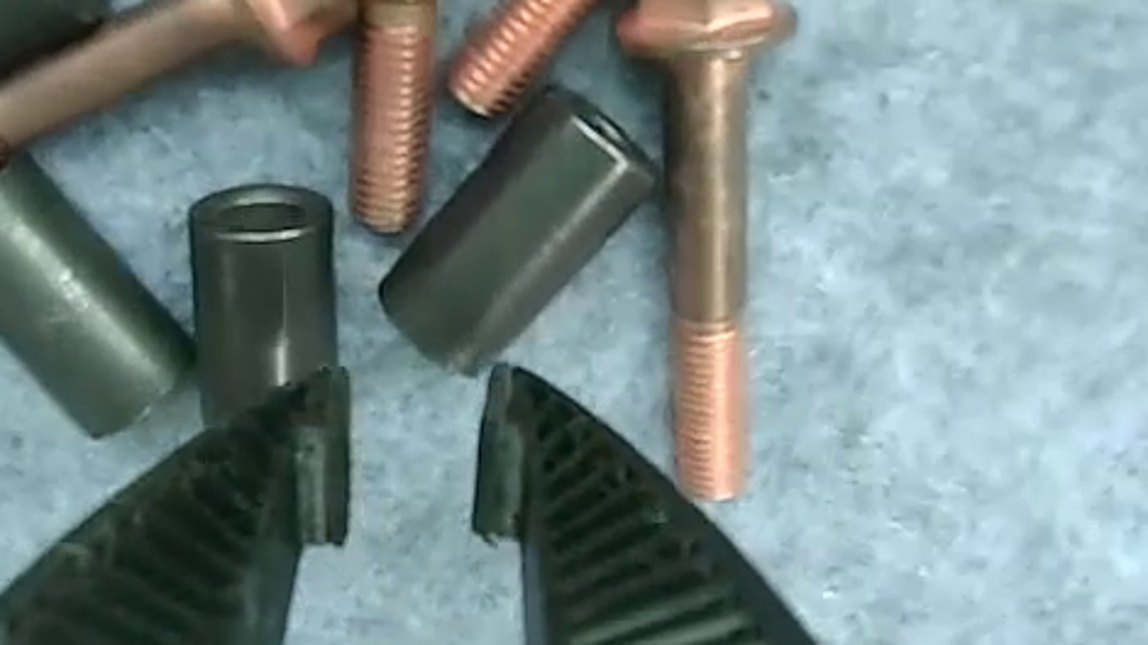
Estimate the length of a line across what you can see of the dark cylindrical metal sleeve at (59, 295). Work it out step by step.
Actual size ≈ 1.7 cm
Endpoints: (6, 345), (110, 249)
Size in pixels = √((110 − 6)² + (345 − 249)²) = 142 px
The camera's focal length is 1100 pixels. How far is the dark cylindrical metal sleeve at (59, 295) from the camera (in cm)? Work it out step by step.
Depth = focal length × actual size / size in pixels = 1100 × 1.7 / 142 = 13.2 cm
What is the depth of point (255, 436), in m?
0.11
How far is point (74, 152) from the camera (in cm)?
14.1
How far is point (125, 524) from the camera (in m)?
0.10
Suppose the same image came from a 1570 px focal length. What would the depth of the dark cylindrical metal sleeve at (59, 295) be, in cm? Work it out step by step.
Depth = focal length × actual size / size in pixels = 1570 × 1.7 / 142 = 18.8 cm
